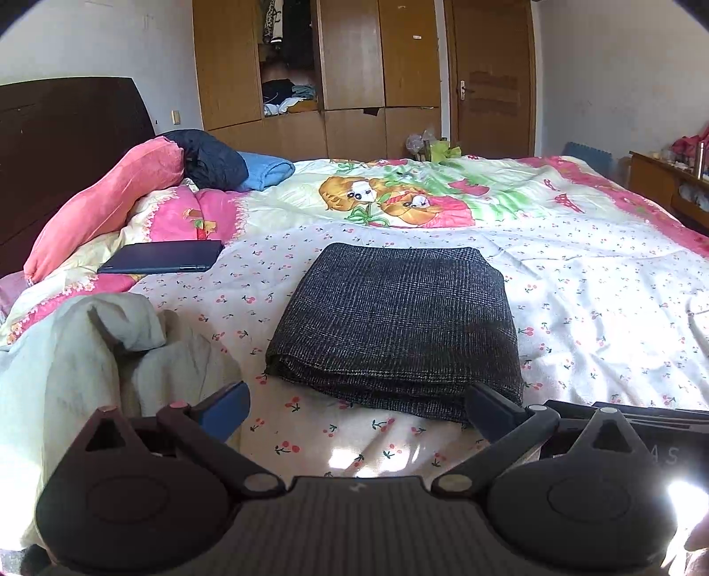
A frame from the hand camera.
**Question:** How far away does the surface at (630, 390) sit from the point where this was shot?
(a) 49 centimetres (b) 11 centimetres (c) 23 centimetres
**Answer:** c

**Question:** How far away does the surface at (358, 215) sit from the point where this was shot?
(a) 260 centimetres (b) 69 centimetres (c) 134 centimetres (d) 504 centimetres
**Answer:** b

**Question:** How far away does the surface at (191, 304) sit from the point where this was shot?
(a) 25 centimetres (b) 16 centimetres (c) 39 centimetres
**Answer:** c

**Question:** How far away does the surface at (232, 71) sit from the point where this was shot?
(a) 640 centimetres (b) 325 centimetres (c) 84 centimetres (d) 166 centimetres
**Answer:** d

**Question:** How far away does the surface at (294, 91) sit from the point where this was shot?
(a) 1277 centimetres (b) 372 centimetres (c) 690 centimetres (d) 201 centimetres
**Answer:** d

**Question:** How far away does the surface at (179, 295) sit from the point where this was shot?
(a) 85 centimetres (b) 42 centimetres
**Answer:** b

